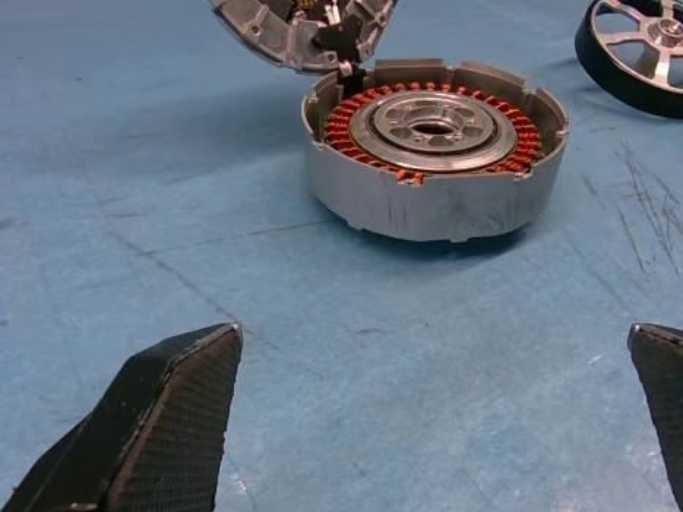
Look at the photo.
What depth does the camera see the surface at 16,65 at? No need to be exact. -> ~32 cm
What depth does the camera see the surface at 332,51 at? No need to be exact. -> ~23 cm
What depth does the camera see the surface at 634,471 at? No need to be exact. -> ~13 cm
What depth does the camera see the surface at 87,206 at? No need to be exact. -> ~22 cm
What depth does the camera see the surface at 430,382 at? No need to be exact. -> ~16 cm
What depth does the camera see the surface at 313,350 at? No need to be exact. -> ~17 cm
